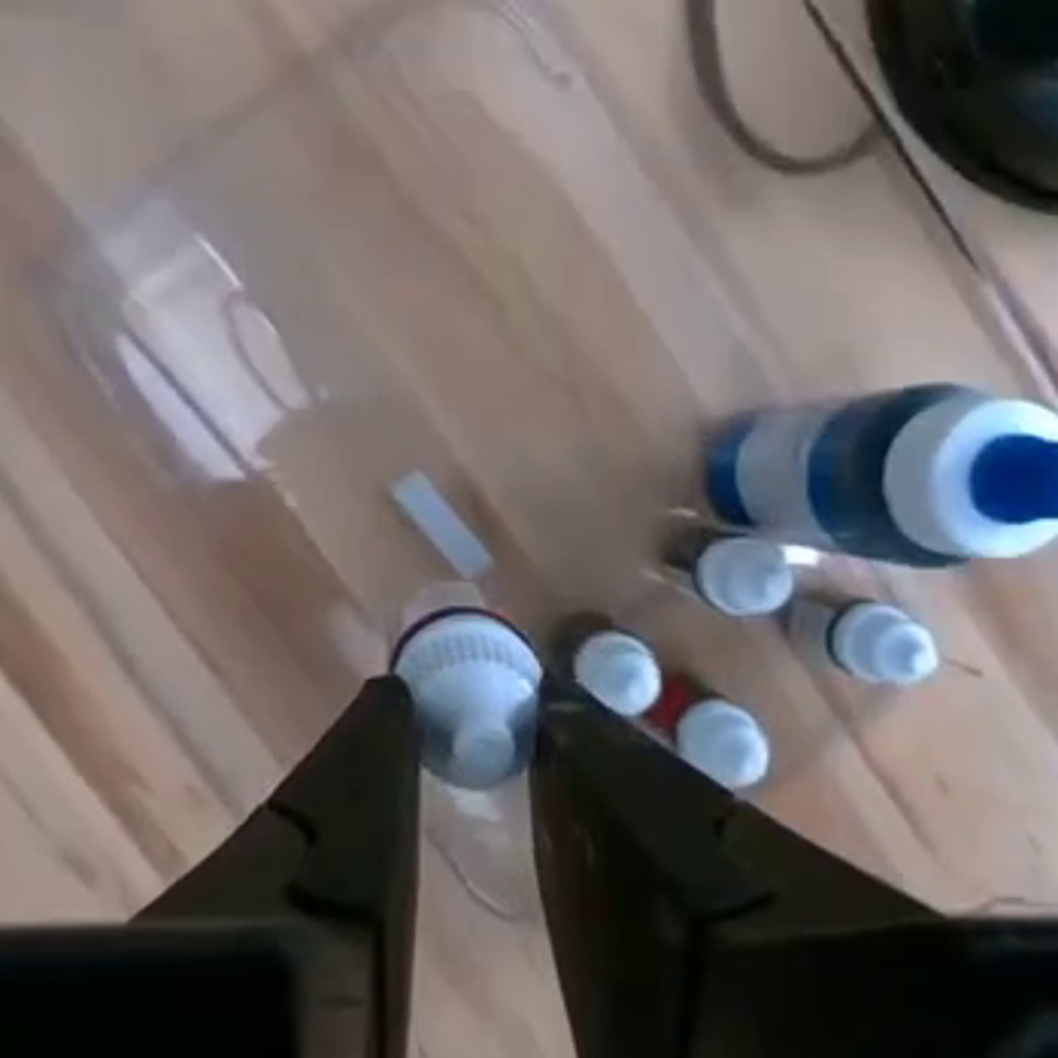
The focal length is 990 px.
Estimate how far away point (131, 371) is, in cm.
25.4
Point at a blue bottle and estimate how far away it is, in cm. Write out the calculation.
Pixel: (932, 474)
Endpoints: (923, 386), (923, 565)
Size in pixels = 565 - 386 = 179 px
Real size ≈ 3.3 cm
Depth = focal length × real size / size in pixels = 990 × 3.3 / 179 = 18.3 cm
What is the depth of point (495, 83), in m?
0.250
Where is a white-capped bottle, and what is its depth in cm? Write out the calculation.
Pixel: (865, 638)
Endpoints: (862, 680), (867, 601)
Size in pixels = √((867 - 862)² + (680 - 601)²) = 79 px
Real size ≈ 1.9 cm
Depth = focal length × real size / size in pixels = 990 × 1.9 / 79 = 23.8 cm
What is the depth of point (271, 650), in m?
0.263
